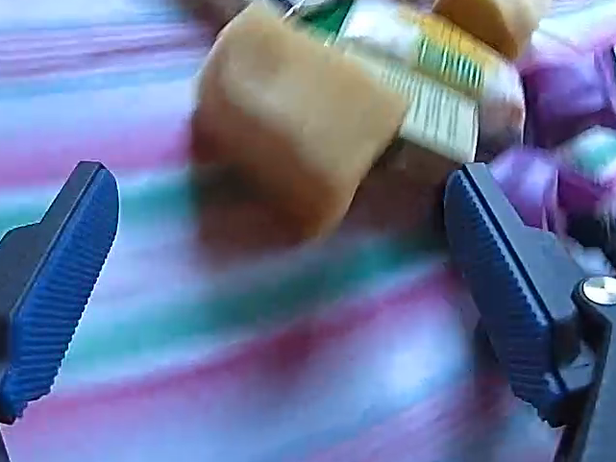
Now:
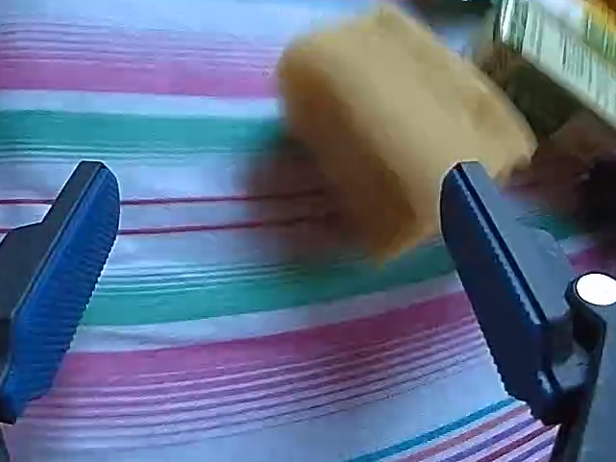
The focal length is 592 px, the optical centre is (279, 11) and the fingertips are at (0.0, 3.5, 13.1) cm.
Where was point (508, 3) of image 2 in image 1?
[333, 45]
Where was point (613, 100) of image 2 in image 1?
[447, 125]
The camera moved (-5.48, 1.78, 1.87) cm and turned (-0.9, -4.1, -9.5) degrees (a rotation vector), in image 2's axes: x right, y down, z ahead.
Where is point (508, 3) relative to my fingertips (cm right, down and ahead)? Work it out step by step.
Match in image 1: (333, 45)
Lens distortion: too large to triangulate
Depth by eye: about 20.9 cm
Right of the camera: about 8.5 cm
Down from the camera: about -0.3 cm
From the fingertips = (right, down, depth) - fingertips = (8.5, -0.3, 20.9) - (0.0, 3.5, 13.1) = (8.5, -3.8, 7.8) cm
Would closing now pinch that exact spot? no
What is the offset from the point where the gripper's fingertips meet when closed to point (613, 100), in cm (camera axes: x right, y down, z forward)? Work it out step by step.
Match in image 1: (447, 125)
Lens distortion: too large to triangulate
Depth by eye: about 19.7 cm
Right of the camera: about 12.7 cm
Down from the camera: about 3.4 cm
From the fingertips = (right, down, depth) - fingertips = (12.7, 3.4, 19.7) - (0.0, 3.5, 13.1) = (12.7, -0.1, 6.6) cm
Would closing now pinch that exact spot? no
